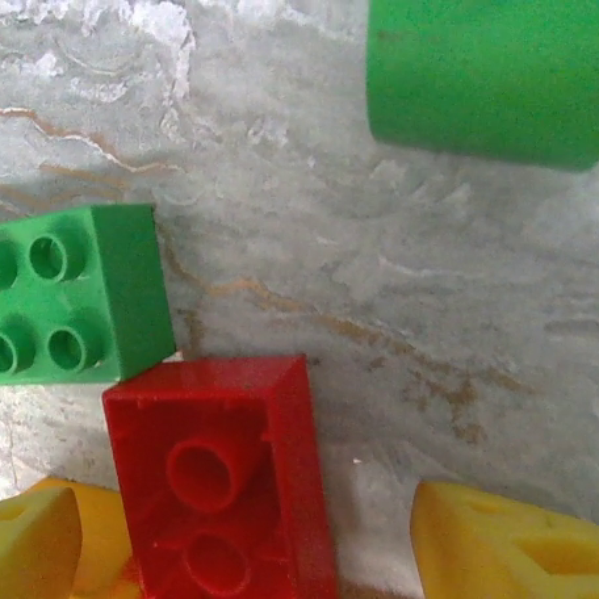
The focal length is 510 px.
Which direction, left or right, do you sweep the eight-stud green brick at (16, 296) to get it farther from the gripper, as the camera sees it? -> Left.
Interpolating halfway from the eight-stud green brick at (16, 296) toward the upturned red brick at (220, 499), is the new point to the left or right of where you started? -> Right.
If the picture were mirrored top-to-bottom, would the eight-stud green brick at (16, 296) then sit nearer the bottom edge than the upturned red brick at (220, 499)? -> Yes.
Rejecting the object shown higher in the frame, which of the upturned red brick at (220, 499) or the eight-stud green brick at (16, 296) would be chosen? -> The upturned red brick.
